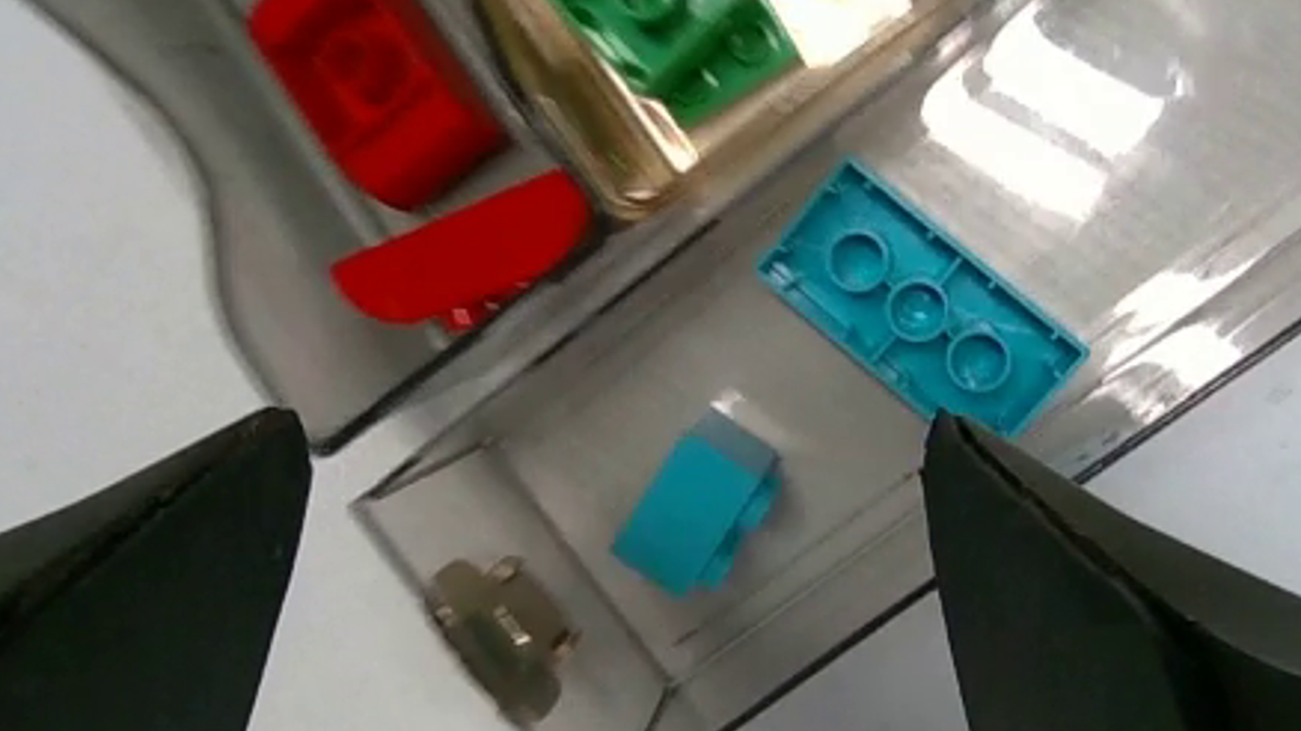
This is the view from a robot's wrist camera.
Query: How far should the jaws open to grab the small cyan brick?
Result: About 24 millimeters.
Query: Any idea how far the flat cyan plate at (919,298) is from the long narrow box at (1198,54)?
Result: About 80 millimeters.
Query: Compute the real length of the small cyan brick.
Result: About 39 millimeters.
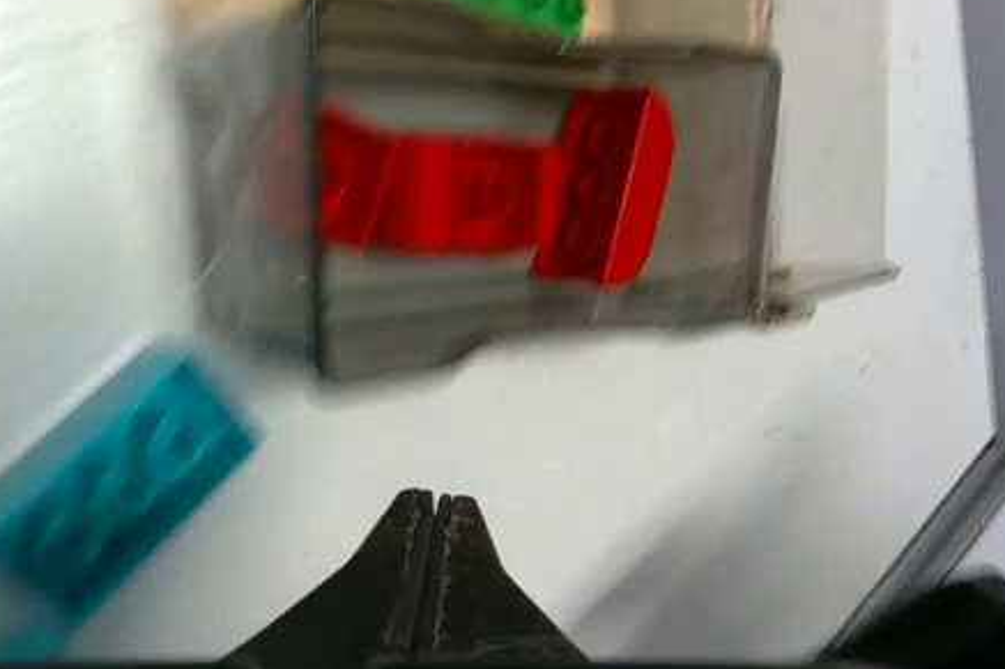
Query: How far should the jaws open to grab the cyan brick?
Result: About 36 millimeters.
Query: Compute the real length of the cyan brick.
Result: About 62 millimeters.
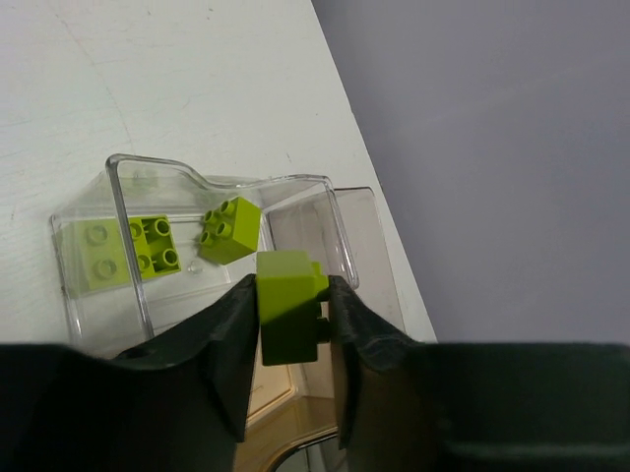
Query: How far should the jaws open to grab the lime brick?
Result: About 20 millimeters.
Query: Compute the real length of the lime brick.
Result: About 41 millimeters.
